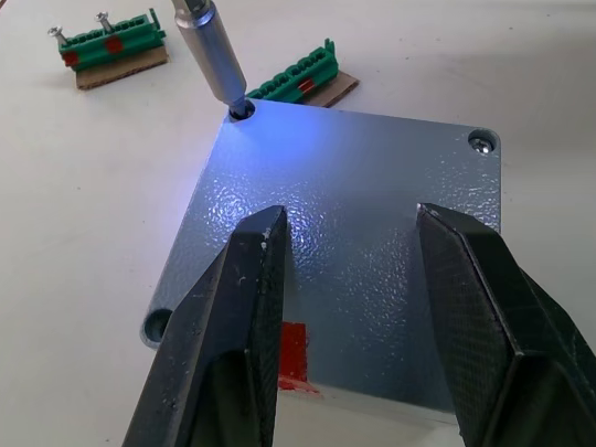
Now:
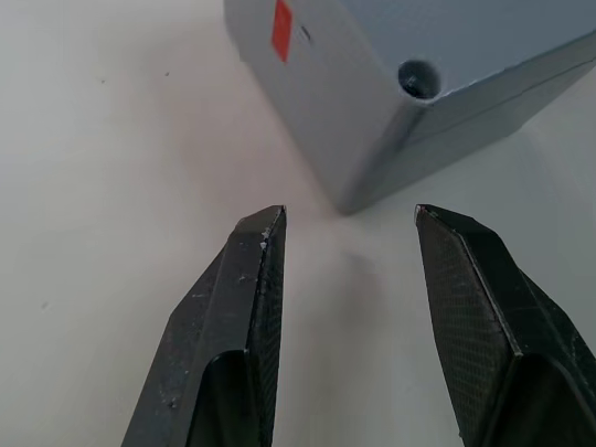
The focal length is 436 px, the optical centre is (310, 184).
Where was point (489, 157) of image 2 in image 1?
hidden
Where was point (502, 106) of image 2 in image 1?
hidden
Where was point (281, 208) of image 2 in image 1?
on the gripper
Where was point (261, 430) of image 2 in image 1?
on the gripper
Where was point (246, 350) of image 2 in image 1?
on the gripper
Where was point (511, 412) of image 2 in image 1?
on the gripper
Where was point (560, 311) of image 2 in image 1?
on the gripper
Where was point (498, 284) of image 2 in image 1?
on the gripper
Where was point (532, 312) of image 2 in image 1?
on the gripper
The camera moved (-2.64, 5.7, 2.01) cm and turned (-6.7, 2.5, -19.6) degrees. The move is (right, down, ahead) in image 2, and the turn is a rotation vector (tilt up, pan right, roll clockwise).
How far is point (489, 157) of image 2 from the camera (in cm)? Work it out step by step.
In image 1: hidden, so can't triangulate
Estimated depth: about 13.7 cm
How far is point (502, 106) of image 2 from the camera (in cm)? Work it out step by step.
In image 1: hidden, so can't triangulate
Estimated depth: about 9.7 cm
